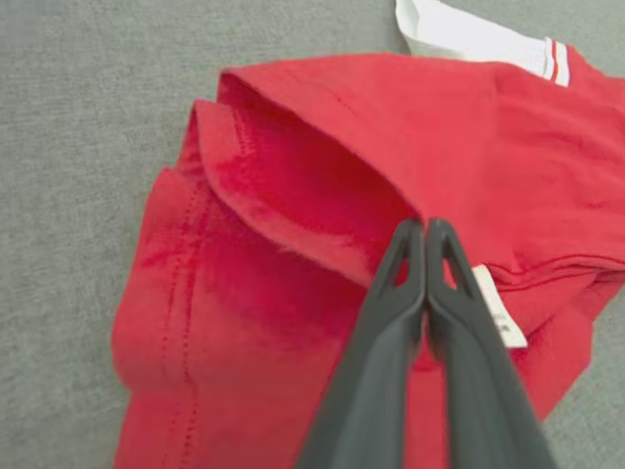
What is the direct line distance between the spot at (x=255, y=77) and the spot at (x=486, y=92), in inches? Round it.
4 inches

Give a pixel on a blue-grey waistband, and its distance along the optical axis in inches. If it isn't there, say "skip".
skip

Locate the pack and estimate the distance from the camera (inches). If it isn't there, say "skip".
skip

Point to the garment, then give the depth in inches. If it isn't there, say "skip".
(x=555, y=162), 8 inches

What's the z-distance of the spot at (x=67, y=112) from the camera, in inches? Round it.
7 inches

